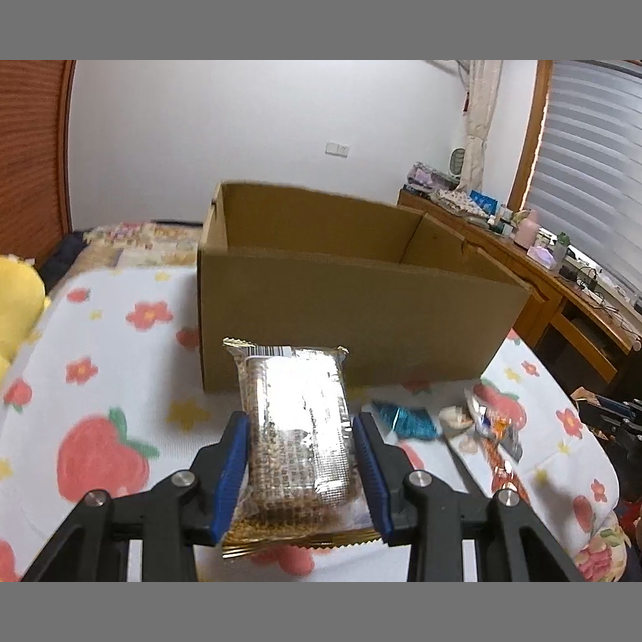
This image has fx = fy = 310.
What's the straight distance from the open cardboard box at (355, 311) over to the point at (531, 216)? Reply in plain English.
Straight-line distance, the open cardboard box at (355, 311) to the point at (531, 216): 1801 mm.
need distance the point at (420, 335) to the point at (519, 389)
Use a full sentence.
Between the point at (420, 335) and the point at (519, 389), the distance is 203 mm.
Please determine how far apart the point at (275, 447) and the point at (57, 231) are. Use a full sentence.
From the point at (275, 447) to the point at (57, 231) it is 1221 mm.
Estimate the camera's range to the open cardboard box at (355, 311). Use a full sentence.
The distance from the camera to the open cardboard box at (355, 311) is 213 mm.
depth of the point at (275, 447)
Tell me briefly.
The point at (275, 447) sits 103 mm from the camera.
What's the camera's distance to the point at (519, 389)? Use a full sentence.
The estimated depth of the point at (519, 389) from the camera is 325 mm.
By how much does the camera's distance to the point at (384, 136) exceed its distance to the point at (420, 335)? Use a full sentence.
Behind the point at (420, 335), at a greater camera distance, sits the point at (384, 136), by 1704 mm.
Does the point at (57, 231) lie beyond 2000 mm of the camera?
no
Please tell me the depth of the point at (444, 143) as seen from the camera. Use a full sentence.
In camera coordinates, the point at (444, 143) has a depth of 2069 mm.
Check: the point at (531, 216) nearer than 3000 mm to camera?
yes
